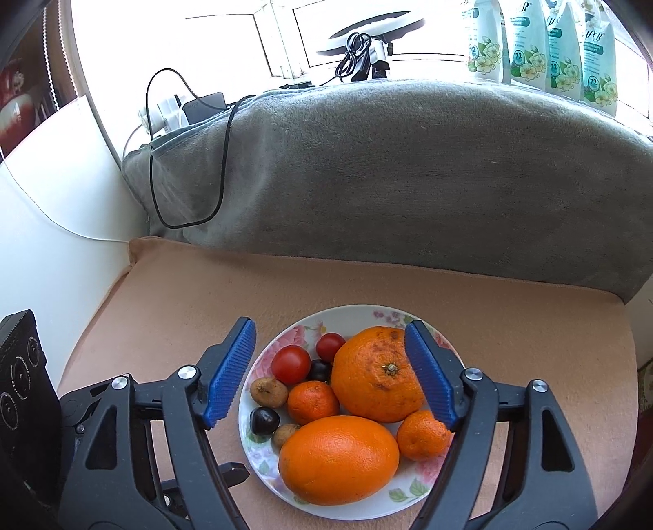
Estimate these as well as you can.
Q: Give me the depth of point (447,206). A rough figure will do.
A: 184 mm.
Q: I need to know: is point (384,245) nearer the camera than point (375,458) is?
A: No.
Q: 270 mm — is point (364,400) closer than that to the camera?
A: Yes.
